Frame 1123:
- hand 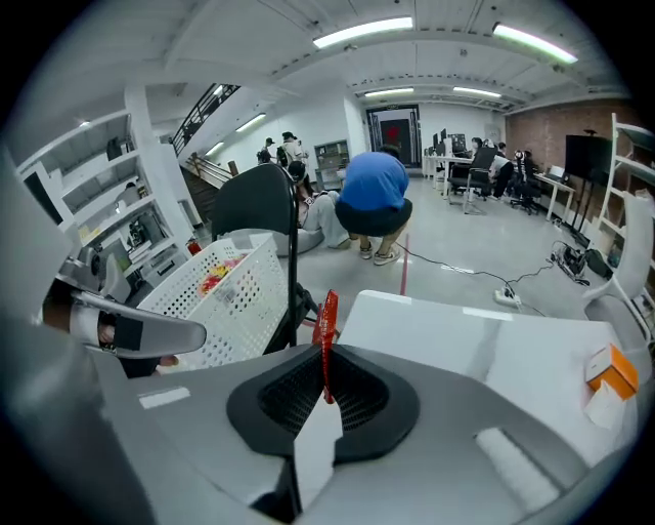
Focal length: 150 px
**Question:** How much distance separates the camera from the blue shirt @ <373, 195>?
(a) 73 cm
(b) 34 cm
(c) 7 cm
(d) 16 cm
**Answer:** a

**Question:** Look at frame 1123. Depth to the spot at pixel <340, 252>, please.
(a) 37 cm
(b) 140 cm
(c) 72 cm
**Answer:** b

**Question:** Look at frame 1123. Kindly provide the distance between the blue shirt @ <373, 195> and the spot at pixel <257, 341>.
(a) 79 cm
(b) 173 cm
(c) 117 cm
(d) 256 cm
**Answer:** a

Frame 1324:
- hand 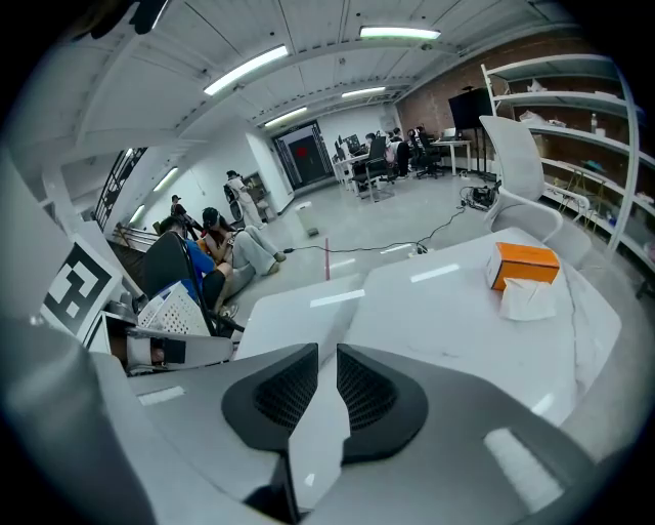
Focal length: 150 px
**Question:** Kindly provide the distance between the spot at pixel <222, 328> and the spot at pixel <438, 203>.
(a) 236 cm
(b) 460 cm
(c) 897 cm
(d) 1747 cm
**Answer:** a

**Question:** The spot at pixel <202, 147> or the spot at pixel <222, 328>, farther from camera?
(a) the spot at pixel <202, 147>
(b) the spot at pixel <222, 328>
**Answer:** a

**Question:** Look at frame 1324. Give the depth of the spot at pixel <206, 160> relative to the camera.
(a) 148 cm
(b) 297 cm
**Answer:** b

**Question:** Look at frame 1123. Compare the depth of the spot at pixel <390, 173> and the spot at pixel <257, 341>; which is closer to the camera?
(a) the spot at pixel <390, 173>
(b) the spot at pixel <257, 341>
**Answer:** b

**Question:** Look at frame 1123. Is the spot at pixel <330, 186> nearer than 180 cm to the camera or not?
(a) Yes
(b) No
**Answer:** b

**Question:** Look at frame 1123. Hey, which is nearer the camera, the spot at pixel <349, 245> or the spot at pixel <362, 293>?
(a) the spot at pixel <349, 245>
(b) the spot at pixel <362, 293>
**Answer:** b

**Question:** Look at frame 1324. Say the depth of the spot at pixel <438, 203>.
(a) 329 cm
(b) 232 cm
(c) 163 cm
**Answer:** c

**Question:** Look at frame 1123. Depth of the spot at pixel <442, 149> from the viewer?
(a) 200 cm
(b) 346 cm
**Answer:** a

